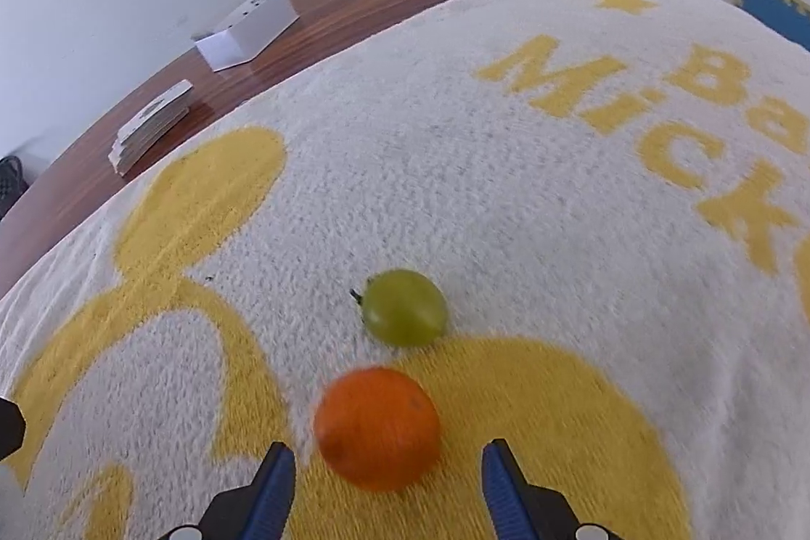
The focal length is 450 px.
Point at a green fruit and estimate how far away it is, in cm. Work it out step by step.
Position in the image: (402, 305)
Edge pixels: (361, 308), (447, 308)
Size in pixels = 447 - 361 = 86 px
Actual size ≈ 2.9 cm
Depth = focal length × actual size / size in pixels = 450 × 2.9 / 86 = 15.2 cm
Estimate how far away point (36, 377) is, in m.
0.262
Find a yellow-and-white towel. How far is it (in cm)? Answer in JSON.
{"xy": [705, 275], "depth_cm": 13.5}
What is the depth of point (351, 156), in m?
0.233
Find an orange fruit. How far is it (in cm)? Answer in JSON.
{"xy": [374, 426], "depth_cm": 12.0}
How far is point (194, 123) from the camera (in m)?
0.361
